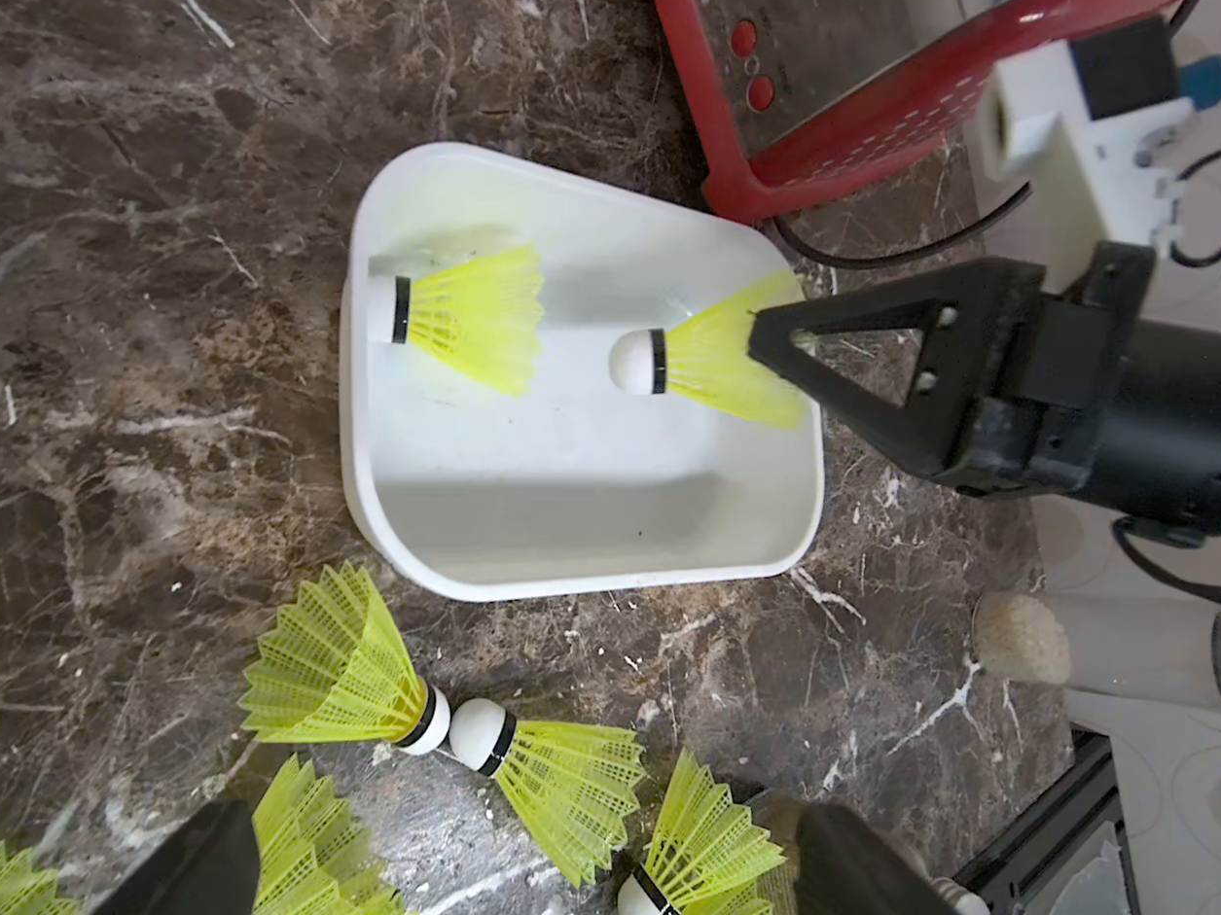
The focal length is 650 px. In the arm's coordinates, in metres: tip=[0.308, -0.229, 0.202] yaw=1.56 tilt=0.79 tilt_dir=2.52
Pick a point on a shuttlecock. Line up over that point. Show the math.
Shuttlecock: at (566, 769)
Spot straight below the gripper: (307, 685)
Error right in the picture ≈ 0.110 m
Error up in the picture ≈ -0.042 m
Picture right, in the arm's axes = (cos(yaw), sin(yaw)) = (cos(1.56), sin(1.56)) = (0.011, 1.000)
Picture up, in the arm's axes = (-sin(yaw), cos(yaw)) = (-1.000, 0.011)
Move = error right × picture right + error up × picture up = 0.110 × (0.011, 1.000) + (-0.042) × (-1.000, 0.011) = (0.043, 0.110) m
New position = tip + move = (0.308, -0.229) + (0.043, 0.110) = (0.351, -0.119) m
Distance to move = √(0.043² + 0.110²) = 0.118 m
Lined up before moving (within 0.02 m)? 0.118 ≥ 0.02, so no
